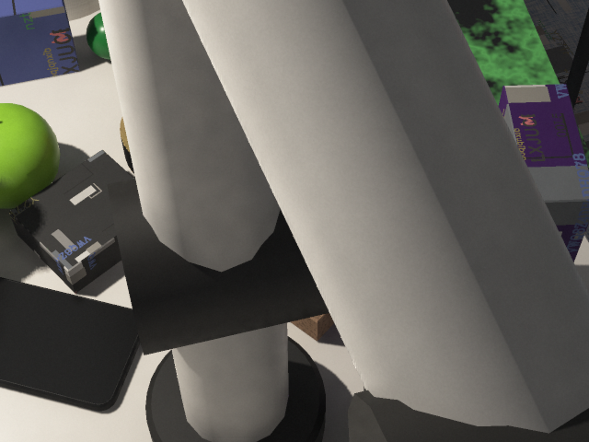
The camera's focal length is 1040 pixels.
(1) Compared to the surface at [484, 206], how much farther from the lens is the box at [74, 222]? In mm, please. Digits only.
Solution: 477
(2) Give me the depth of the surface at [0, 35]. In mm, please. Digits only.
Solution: 812
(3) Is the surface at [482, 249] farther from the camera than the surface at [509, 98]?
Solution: No.
